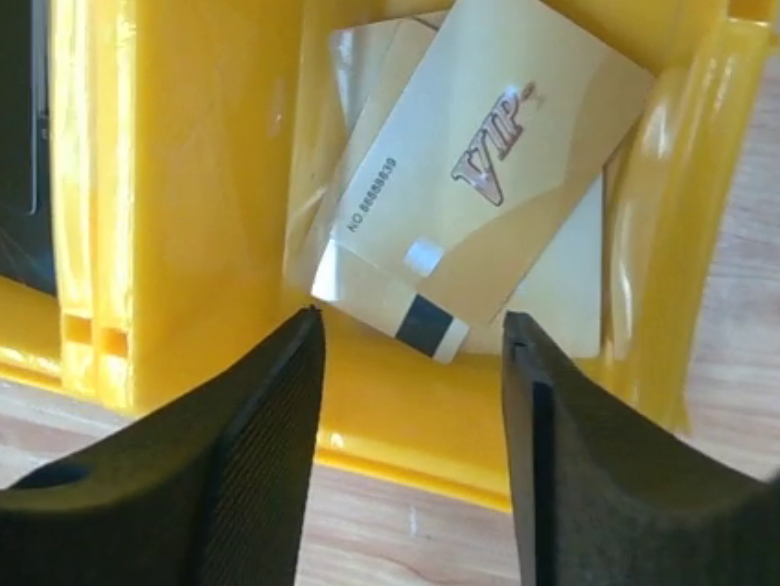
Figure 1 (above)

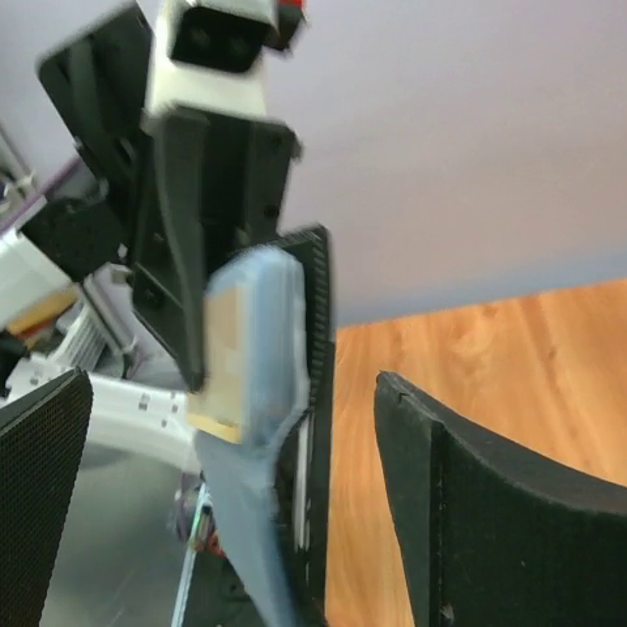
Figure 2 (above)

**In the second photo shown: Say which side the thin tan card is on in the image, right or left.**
left

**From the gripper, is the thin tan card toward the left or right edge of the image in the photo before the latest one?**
right

